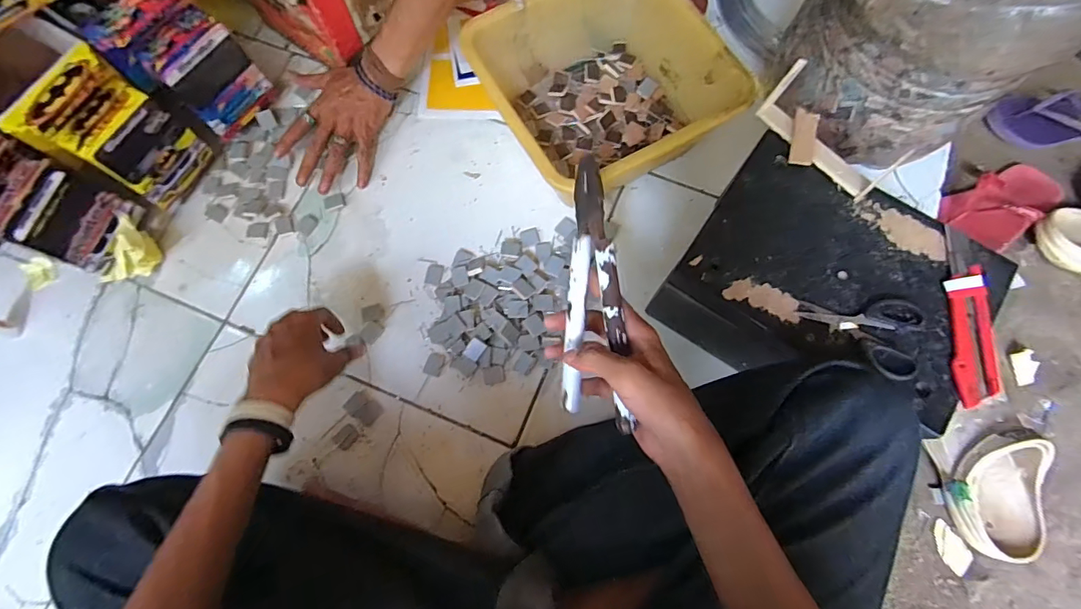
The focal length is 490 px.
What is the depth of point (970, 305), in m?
0.45
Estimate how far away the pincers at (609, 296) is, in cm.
40.1
